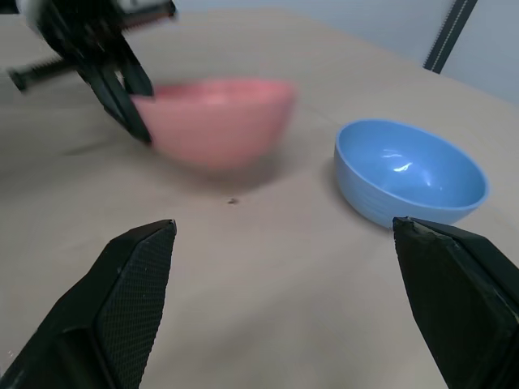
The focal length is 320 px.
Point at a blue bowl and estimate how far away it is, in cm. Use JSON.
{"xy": [409, 170], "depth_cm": 32.8}
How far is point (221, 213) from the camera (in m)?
0.269
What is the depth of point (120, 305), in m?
0.064
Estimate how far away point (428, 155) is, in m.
0.320
